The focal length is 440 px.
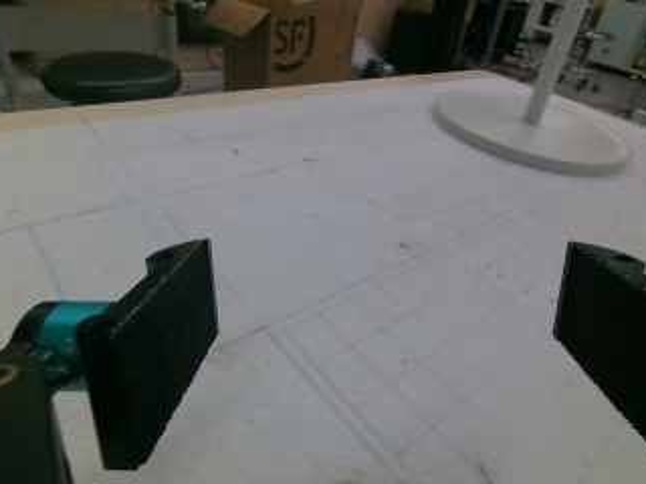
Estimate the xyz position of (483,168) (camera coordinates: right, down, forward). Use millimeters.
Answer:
(140, -64, 374)

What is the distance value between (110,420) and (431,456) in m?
0.12

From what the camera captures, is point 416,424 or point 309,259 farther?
point 309,259

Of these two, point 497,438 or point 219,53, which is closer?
point 497,438

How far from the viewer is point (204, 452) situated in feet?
0.47

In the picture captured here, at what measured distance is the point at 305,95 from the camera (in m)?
0.48

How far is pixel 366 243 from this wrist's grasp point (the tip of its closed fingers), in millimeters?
143

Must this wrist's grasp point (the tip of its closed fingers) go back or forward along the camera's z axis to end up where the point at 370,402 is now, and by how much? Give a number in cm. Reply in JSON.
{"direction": "forward", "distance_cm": 5.3}

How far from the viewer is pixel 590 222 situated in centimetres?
31.4

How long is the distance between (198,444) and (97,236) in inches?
5.15

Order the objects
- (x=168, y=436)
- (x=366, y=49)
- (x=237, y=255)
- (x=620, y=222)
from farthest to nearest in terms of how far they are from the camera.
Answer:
(x=366, y=49) → (x=620, y=222) → (x=237, y=255) → (x=168, y=436)

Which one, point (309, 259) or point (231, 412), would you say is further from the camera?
point (309, 259)

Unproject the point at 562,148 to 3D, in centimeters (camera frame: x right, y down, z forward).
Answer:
(23.2, -9.1, 41.1)

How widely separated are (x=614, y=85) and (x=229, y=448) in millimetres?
4560

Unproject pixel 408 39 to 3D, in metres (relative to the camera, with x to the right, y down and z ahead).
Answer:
(0.614, -1.445, 3.070)

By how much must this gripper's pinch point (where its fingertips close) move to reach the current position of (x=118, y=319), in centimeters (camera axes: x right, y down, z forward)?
(-4.7, 0.6, -4.4)

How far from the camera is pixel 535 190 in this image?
1.144 ft

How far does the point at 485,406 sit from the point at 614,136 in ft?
1.43

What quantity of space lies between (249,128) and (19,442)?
1.152 feet

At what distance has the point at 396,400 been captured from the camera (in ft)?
0.55

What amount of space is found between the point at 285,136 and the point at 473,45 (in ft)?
12.54

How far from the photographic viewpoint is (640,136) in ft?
1.75

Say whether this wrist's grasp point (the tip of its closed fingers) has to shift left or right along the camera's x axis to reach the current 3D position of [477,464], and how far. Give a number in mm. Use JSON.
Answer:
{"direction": "right", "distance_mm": 38}

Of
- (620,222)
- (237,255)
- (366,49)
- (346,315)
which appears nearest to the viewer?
(346,315)

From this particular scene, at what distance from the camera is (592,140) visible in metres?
0.44

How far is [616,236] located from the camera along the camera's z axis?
302 mm

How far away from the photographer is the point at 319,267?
229 mm
